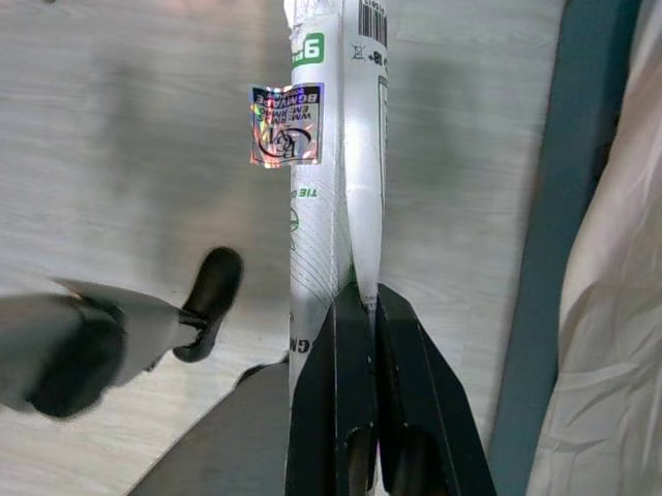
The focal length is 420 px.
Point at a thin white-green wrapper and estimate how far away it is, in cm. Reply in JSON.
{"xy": [321, 255], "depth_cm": 10.4}
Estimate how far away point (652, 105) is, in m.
0.288
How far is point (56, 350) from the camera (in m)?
0.325
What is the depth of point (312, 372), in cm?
7.5
